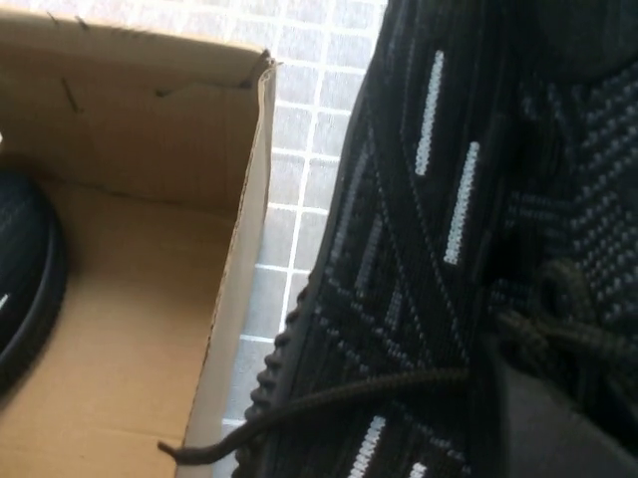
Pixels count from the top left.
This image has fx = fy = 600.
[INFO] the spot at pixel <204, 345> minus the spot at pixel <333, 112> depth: -114 mm.
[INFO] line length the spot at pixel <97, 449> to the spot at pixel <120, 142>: 162 mm.
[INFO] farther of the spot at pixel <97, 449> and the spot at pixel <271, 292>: The spot at pixel <271, 292>.
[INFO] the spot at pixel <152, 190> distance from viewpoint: 371 mm.
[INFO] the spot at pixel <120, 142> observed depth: 335 mm.
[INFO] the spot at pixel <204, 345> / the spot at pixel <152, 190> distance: 105 mm.
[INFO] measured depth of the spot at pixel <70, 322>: 333 mm.
